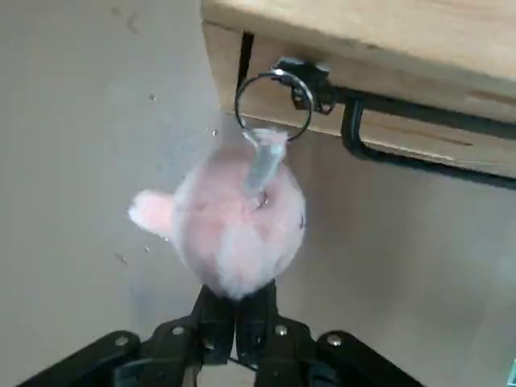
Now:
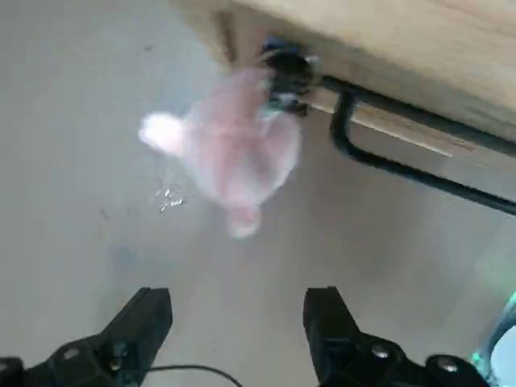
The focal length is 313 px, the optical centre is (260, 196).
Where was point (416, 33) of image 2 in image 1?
[418, 25]
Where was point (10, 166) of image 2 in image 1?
[25, 222]
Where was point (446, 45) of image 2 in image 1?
[444, 32]
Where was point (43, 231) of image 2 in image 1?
[60, 284]
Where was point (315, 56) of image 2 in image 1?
[326, 64]
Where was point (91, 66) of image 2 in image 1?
[99, 118]
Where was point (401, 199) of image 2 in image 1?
[408, 207]
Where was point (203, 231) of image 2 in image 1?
hidden
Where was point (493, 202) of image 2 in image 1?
[503, 182]
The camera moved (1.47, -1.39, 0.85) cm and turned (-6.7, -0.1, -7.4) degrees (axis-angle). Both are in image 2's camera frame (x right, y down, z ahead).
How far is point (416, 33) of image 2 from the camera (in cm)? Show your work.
In image 1: (418, 25)
Lens distortion: small
Corrected for the turn = (418, 25) rotated by (6.7, 0.1, 7.4) degrees = (455, -2)
Shift in x = 455 - 416 = 39 px
Pixels from centre = 455 - 260 = 195 px
Depth = (focal length * move right - pixels from centre * move ahead) / shift = (313 * 1.47 - 195 * 0.85) / 39 = (460.11 - 165.75) / 39 = 294.36 / 39 = 7.5 cm
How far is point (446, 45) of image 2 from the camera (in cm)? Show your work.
In image 1: (444, 32)
Lens distortion: small
Corrected for the turn = (444, 32) rotated by (6.7, 0.1, 7.4) degrees = (481, 10)
Shift in x = 481 - 446 = 35 px
Pixels from centre = 481 - 260 = 221 px
Depth = (focal length * move right - pixels from centre * move ahead) / shift = (313 * 1.47 - 221 * 0.85) / 35 = (460.11 - 187.85) / 35 = 272.26 / 35 = 7.8 cm
